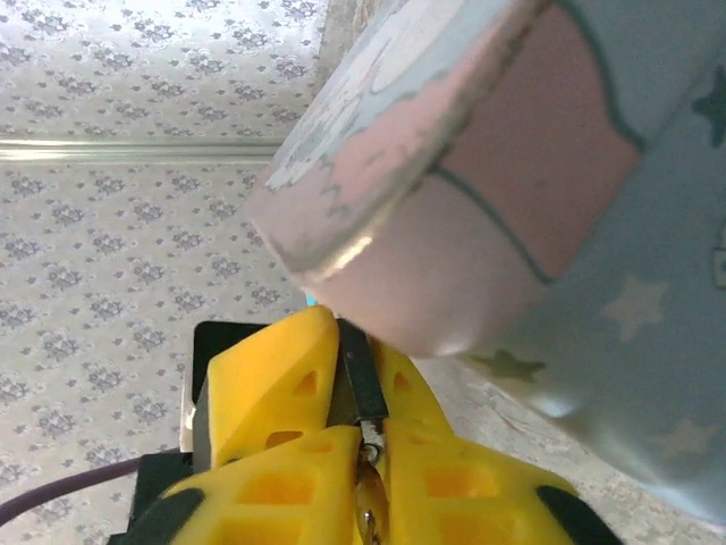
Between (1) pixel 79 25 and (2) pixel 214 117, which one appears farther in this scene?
(2) pixel 214 117

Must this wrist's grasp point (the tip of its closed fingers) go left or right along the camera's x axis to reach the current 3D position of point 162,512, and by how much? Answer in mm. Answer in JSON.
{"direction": "left", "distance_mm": 28}

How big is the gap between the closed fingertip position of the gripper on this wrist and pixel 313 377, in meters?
0.018

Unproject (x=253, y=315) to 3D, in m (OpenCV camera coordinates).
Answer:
(-0.196, 0.074, 0.781)

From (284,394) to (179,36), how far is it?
68.8 centimetres

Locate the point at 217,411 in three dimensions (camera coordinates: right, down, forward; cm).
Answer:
(-3.4, 3.2, 10.1)

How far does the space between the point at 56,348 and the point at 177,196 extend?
1.057ft

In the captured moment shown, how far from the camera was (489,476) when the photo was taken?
7.1cm

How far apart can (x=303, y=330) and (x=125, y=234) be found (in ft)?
2.599

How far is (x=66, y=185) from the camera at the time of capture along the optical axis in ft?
2.565

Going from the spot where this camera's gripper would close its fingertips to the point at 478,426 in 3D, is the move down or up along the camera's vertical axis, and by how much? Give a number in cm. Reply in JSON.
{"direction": "down", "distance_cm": 6.3}

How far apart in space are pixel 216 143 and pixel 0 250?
400mm

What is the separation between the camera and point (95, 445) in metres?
0.659

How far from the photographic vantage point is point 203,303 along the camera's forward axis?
30.24 inches

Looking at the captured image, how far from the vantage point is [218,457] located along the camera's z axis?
9.1 cm

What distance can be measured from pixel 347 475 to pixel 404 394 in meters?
0.035

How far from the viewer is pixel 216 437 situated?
95 mm

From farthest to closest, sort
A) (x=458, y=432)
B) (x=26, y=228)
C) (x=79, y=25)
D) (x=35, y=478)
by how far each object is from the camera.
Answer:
(x=26, y=228)
(x=35, y=478)
(x=79, y=25)
(x=458, y=432)

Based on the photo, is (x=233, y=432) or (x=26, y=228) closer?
(x=233, y=432)

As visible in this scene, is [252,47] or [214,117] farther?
[214,117]

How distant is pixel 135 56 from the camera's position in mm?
646

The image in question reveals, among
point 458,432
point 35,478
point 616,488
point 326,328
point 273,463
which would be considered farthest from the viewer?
point 35,478

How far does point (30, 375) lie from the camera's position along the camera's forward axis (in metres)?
0.670

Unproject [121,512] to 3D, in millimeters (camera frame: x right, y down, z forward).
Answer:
(-352, 348, 636)

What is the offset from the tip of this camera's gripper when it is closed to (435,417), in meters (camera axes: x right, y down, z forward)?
(0.016, 0.000, 0.016)

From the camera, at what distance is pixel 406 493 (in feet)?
0.219

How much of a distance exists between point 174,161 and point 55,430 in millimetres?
495
